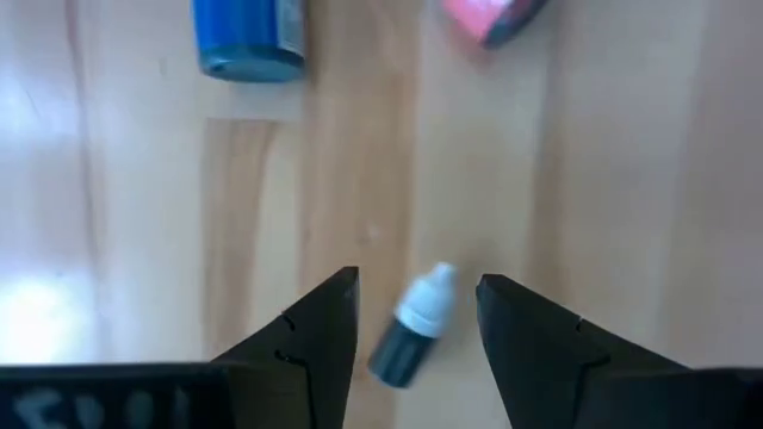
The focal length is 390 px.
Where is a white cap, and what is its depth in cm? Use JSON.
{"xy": [425, 305], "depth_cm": 13.9}
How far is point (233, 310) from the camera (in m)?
0.164
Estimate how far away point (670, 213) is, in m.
0.129
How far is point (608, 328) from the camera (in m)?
0.138
